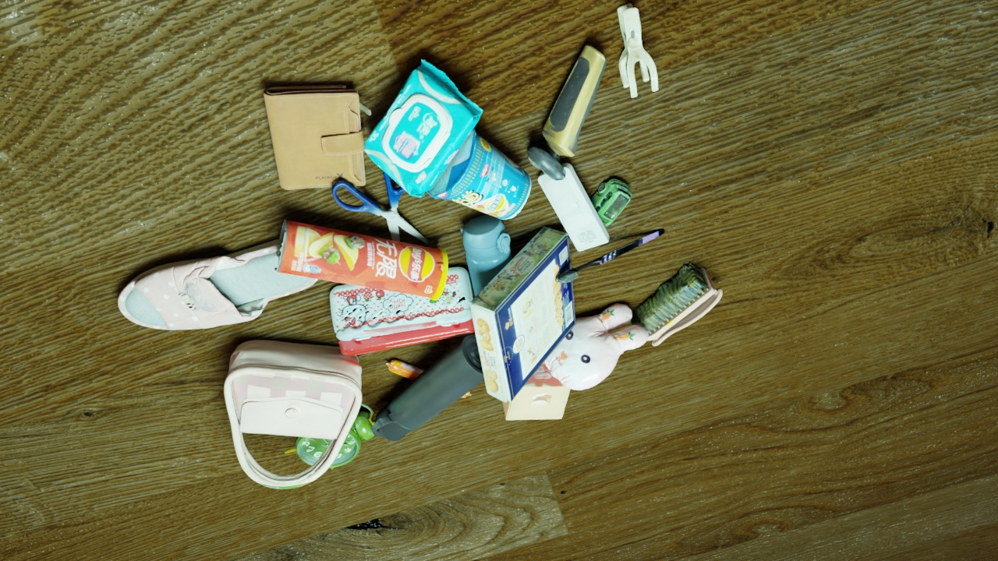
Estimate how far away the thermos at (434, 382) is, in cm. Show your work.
Opposite edges: (375, 434), (477, 347)
Real span parallel to the image plane ≈ 20.5 cm
Apparent span = √((477 − 375)² + (434 − 347)²) = 134 px
Focal length ≈ 720 px
Depth = focal length × real span ÷ apparent span = 720 × 20.5 ÷ 134 = 110.1 cm
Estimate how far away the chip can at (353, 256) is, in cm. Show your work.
Opposite edges: (280, 245), (447, 275)
Real span parallel to the image plane ≈ 22.1 cm
Apparent span = √((447 − 280)² + (275 − 245)²) = 170 px
Depth = focal length × real span ÷ apparent span = 720 × 22.1 ÷ 170 = 93.6 cm
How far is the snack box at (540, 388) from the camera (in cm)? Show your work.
Opposite edges: (550, 373), (505, 419)
Real span parallel to the image plane ≈ 10.3 cm
Apparent span = √((550 − 505)² + (419 − 373)²) = 64 px
Depth = focal length × real span ÷ apparent span = 720 × 10.3 ÷ 64 = 115.9 cm
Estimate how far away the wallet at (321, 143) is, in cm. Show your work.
Opposite edges: (314, 84), (314, 188)
Real span parallel to the image plane ≈ 12.4 cm
Apparent span = 188 − 84 = 104 px
Depth = focal length × real span ÷ apparent span = 720 × 12.4 ÷ 104 = 85.8 cm
